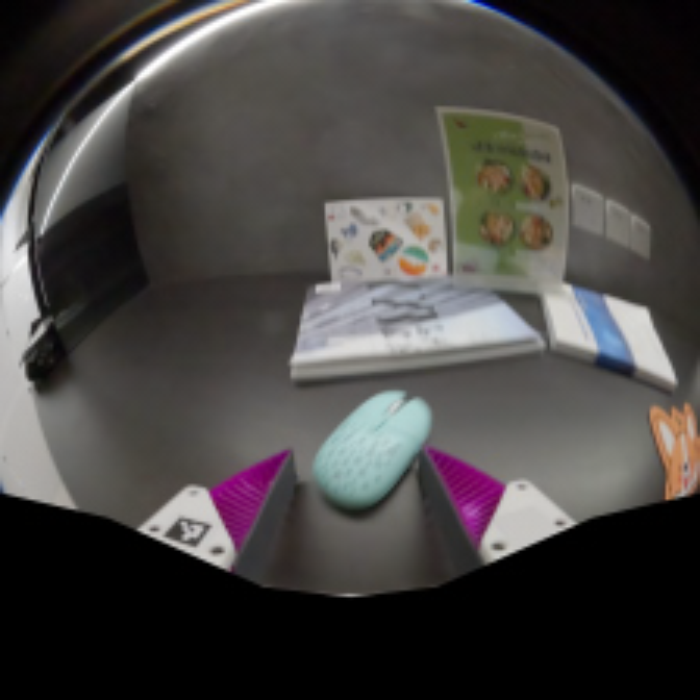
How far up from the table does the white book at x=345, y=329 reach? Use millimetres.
25 mm
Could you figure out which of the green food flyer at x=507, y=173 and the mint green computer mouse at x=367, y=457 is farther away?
the green food flyer
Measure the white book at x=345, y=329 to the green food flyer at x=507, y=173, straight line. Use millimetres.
347 mm
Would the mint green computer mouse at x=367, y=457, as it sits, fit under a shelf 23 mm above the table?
no
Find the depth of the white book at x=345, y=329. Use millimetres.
337 mm
